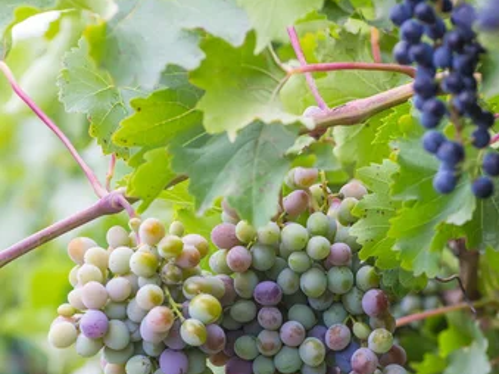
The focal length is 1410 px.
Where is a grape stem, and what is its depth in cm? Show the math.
Position in the image: (352, 68)
Opposite edges: (287, 71), (414, 68)
Span in pixels = √((414 − 287)² + (71 − 68)²) = 127 px
Real span ≈ 5.9 cm
Distance = focal length × real span / span in pixels = 1410 × 5.9 / 127 = 65.5 cm
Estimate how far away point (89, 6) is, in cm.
62.6
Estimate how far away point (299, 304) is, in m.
0.690
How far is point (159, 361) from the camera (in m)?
0.669
